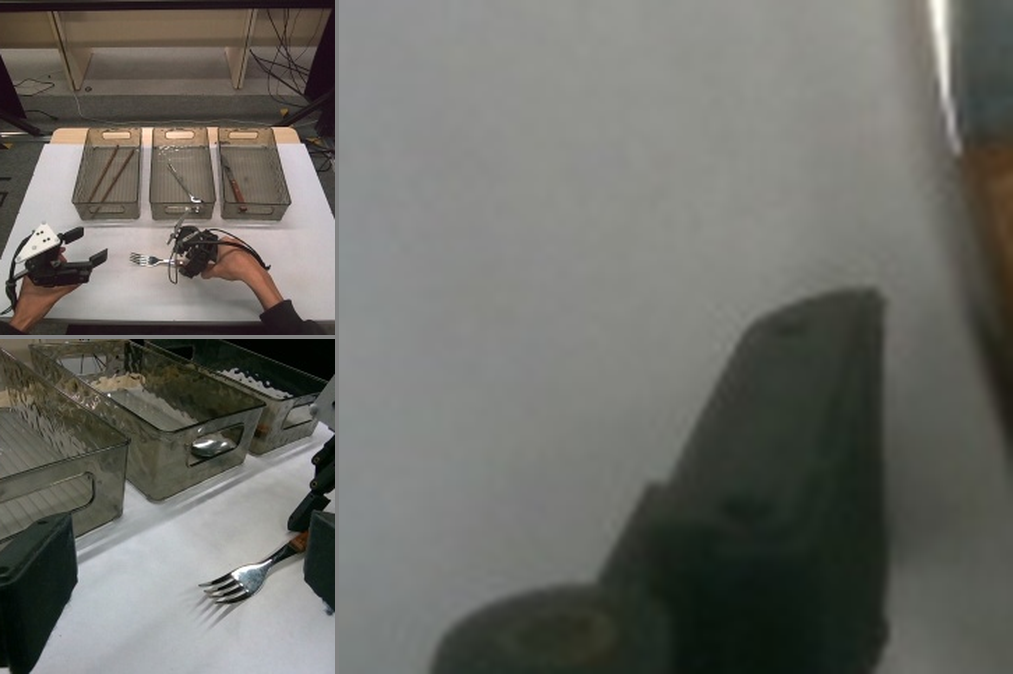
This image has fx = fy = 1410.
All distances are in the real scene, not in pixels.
**Please compute the straight-line distance between the point at column 484, row 184 and the point at column 517, row 294. Answer in a sentence.**
Measured in 3D, the distance from the point at column 484, row 184 to the point at column 517, row 294 is 9mm.

**What is the depth value of the point at column 459, row 236? Answer in a sentence.**
The point at column 459, row 236 has a depth from the camera of 118mm.

**Camera-to-point at column 770, row 216 range? Answer in a sentence.**
Seen from the camera, the point at column 770, row 216 lies at a depth of 112mm.

**Depth check: which is nearer the camera, the point at column 640, row 593 or the point at column 517, row 294? Answer in a sentence.**
Of the point at column 640, row 593 and the point at column 517, row 294, the lower depth value goes to the point at column 640, row 593.

